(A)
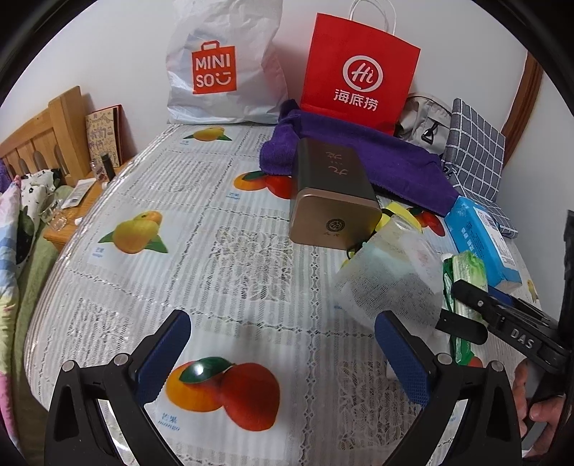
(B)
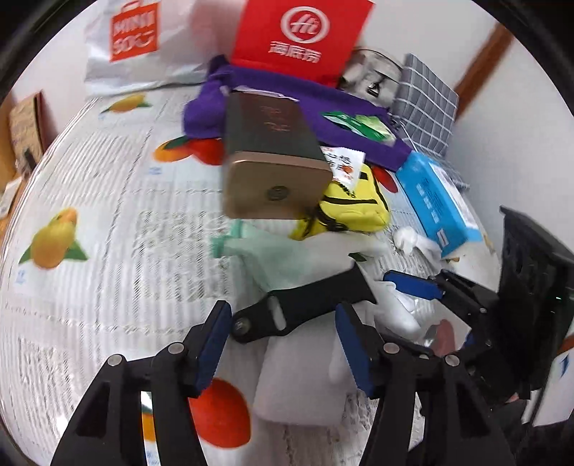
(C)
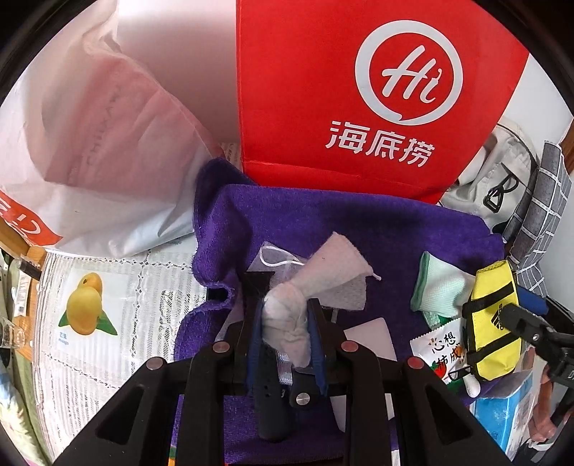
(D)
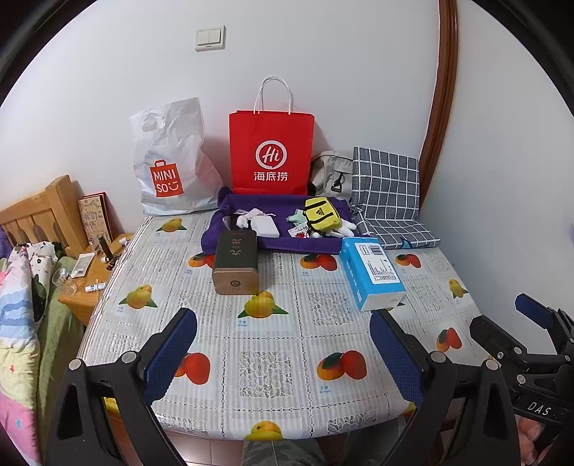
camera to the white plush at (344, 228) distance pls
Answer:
approx. 20.2 inches
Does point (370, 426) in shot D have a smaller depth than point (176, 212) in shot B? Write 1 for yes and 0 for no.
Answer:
0
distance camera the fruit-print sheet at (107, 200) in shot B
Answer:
approx. 5.9 inches
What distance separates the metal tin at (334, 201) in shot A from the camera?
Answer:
approx. 7.1 inches
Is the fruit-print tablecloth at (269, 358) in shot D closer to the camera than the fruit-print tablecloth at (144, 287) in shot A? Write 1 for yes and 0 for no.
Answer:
0
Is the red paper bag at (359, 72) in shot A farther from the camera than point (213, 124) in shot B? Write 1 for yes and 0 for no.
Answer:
1
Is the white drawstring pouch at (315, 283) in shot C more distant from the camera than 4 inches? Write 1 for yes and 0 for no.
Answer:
1
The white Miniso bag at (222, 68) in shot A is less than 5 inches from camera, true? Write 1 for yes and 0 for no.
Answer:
0
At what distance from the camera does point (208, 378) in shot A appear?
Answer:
approx. 5.3 inches
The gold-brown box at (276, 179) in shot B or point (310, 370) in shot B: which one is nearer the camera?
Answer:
point (310, 370) in shot B
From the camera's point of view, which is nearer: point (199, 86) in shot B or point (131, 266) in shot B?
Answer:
point (131, 266) in shot B
